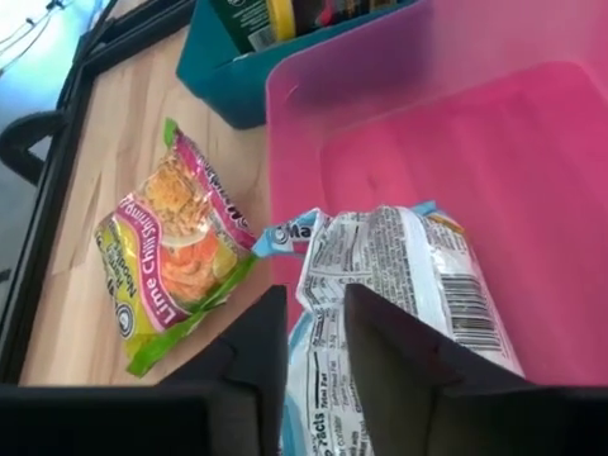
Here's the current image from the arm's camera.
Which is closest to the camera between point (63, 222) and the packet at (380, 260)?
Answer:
packet at (380, 260)
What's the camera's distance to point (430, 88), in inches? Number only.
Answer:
11
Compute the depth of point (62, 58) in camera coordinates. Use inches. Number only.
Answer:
120
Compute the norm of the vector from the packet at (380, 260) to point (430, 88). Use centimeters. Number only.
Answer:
17
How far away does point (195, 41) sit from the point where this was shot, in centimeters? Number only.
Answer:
33
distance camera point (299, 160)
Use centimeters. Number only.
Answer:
26
